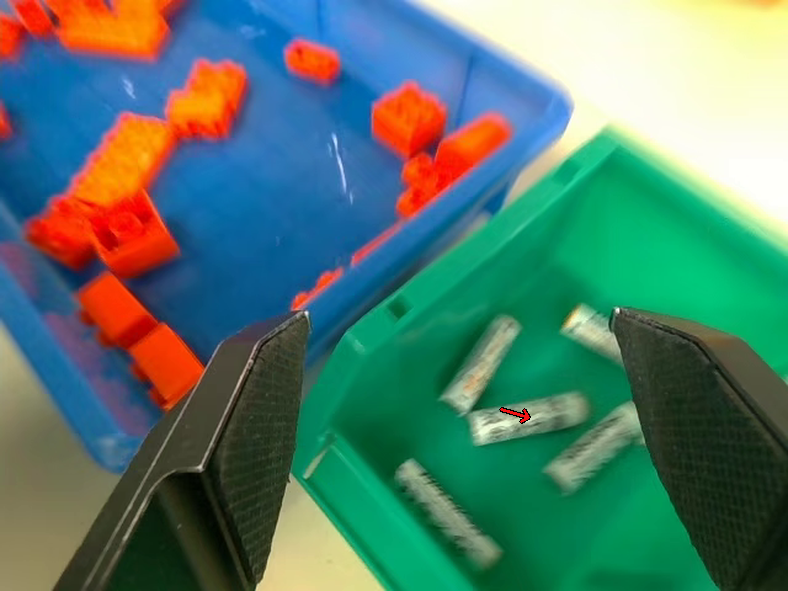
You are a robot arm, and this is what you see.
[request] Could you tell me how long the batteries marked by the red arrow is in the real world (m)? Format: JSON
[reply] {"value_m": 0.053}
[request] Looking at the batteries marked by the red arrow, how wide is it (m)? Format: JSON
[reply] {"value_m": 0.014}
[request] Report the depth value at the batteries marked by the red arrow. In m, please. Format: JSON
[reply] {"value_m": 0.203}
